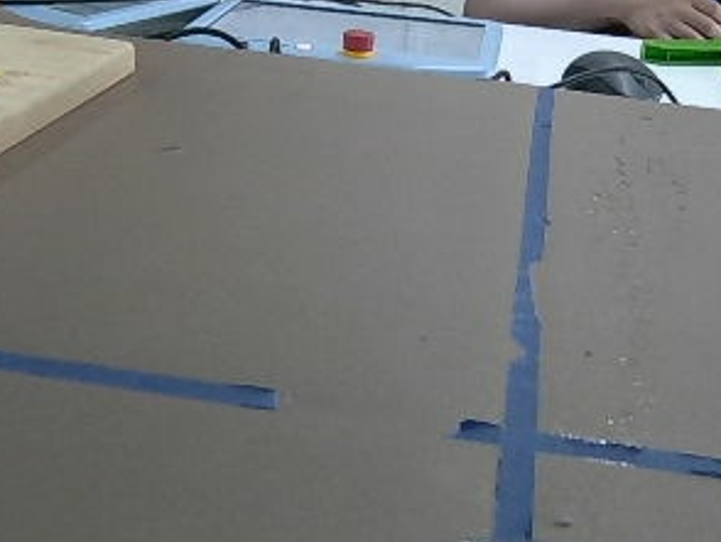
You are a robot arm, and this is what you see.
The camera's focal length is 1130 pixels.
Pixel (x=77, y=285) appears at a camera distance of 39.3 cm.
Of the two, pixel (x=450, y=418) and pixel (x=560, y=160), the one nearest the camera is pixel (x=450, y=418).
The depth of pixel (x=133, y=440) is 31.3 cm.
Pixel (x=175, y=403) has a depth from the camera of 33.1 cm.
